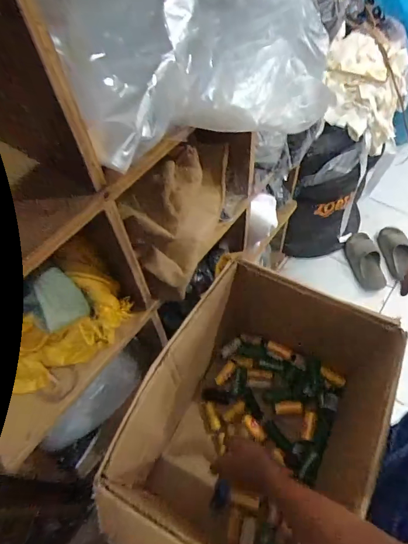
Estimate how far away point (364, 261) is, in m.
1.40
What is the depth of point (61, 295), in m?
0.51
